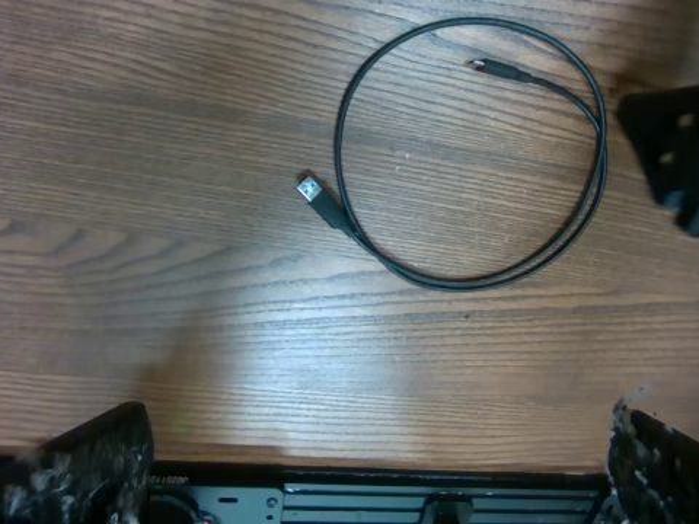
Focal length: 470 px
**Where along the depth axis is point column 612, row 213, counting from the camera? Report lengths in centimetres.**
approx. 33.6cm

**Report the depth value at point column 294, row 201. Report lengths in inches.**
approx. 12.6in

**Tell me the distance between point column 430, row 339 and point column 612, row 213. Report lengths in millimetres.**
approx. 168mm

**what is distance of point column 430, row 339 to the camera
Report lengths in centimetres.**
approx. 37.4cm

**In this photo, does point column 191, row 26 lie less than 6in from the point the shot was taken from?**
no

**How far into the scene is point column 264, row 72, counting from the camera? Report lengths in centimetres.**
approx. 28.5cm

